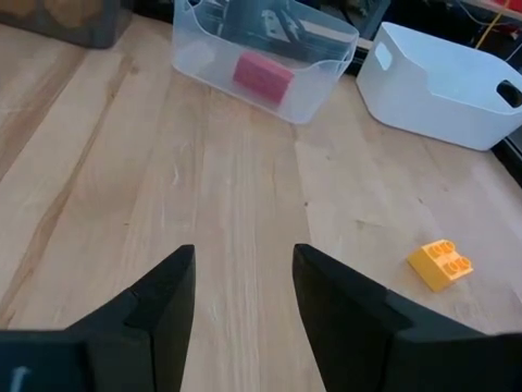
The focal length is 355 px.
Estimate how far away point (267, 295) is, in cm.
22.2
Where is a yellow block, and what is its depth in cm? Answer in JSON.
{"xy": [441, 263], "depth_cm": 25.7}
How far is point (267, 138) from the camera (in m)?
0.340
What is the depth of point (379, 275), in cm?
25.7
